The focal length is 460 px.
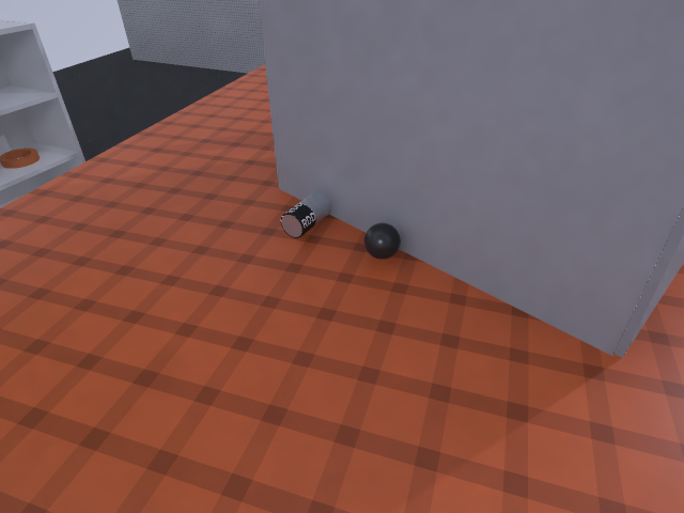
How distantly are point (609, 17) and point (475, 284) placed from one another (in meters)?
0.25

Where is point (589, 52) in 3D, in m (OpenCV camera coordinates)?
(0.165, -0.136, 0.307)

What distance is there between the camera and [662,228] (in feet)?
1.06

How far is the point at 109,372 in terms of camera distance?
1.270ft

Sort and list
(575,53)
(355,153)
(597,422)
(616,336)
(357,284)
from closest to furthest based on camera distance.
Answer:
(575,53), (597,422), (616,336), (357,284), (355,153)

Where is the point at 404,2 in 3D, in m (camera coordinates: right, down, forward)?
(0.053, -0.213, 0.388)

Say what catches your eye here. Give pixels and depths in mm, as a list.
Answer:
- battery [306, 215]: 536 mm
- ball [382, 241]: 484 mm

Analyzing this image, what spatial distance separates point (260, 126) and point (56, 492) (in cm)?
67.7

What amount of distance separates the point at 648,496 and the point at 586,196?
0.21 meters

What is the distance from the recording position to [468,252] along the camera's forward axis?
0.46 metres

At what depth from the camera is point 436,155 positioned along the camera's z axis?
0.43m

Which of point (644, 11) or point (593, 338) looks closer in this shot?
point (644, 11)

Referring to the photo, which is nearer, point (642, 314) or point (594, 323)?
point (642, 314)

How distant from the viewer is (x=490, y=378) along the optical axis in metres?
0.38

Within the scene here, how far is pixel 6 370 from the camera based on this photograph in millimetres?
391

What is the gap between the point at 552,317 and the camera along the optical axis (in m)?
0.42

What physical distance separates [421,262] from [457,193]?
0.324 feet

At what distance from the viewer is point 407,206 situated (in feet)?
1.60
